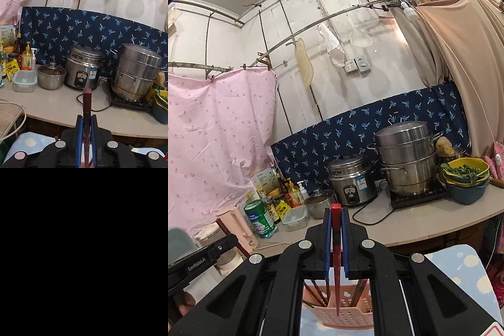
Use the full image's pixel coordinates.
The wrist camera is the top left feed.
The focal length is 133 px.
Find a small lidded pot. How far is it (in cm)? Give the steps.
Position in the image: (52, 75)
Edges: (51, 62), (52, 90)
Apparent size = sqrt((52 - 51)^2 + (90 - 62)^2) = 28 px
Real size: about 17.4 cm
Depth = focal length * real size / apparent size = 133 * 17.4 / 28 = 82.6 cm
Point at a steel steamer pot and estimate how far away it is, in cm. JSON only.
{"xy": [137, 73], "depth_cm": 69.6}
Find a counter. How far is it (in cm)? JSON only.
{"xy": [64, 107], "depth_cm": 67.9}
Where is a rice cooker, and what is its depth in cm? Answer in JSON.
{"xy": [83, 71], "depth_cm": 80.0}
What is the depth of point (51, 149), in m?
0.072
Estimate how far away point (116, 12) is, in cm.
99.7
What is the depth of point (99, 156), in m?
0.071
